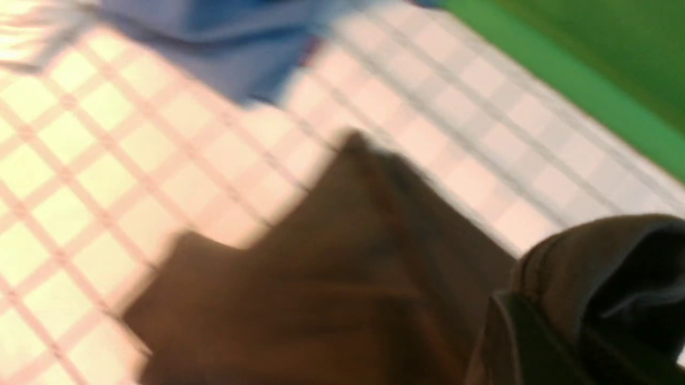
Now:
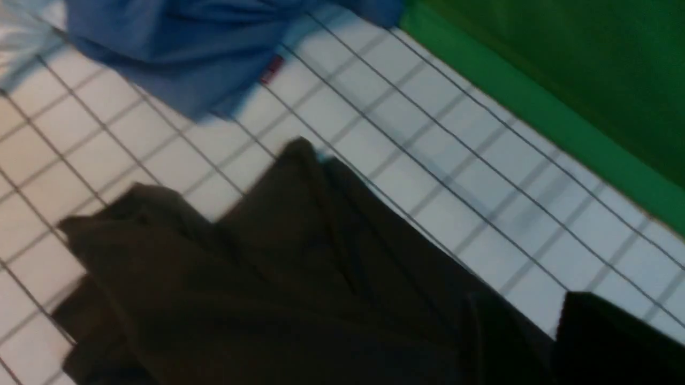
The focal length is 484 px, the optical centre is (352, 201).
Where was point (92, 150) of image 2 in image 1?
[130, 130]
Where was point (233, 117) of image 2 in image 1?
[274, 102]
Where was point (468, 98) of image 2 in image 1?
[511, 82]
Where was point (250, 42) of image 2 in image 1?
[290, 22]
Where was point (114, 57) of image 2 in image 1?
[151, 36]
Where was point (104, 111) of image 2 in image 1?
[144, 93]
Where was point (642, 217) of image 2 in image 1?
out of view
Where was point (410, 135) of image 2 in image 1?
[452, 119]
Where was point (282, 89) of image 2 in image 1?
[320, 71]
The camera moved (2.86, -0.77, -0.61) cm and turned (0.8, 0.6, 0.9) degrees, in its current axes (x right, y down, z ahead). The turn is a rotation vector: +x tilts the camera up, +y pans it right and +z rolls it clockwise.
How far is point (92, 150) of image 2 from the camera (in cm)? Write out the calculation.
Same point in image 1: (130, 130)
Lens distortion: small
Corrected for the turn = (130, 130) rotated by (-0.8, -0.6, -0.9) degrees = (123, 140)
Shift in x = 123 − 92 = 31 px
Pixels from centre = 123 − 352 = -229 px
Depth = (focal length × move right − pixels from centre × move ahead) ÷ shift = (484 × 2.86 − (-229) × (-0.61)) ÷ 31 = (1384.24 − 139.69) ÷ 31 = 1244.55 ÷ 31 = 40.1 cm
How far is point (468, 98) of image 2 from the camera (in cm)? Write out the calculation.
Same point in image 1: (511, 82)
Lens distortion: small
Corrected for the turn = (511, 82) rotated by (-0.8, -0.6, -0.9) degrees = (503, 87)
Shift in x = 503 − 468 = 35 px
Pixels from centre = 503 − 352 = 151 px
Depth = (focal length × move right − pixels from centre × move ahead) ÷ shift = (484 × 2.86 − 151 × (-0.61)) ÷ 35 = (1384.24 − (-92.11)) ÷ 35 = 1476.35 ÷ 35 = 42.2 cm
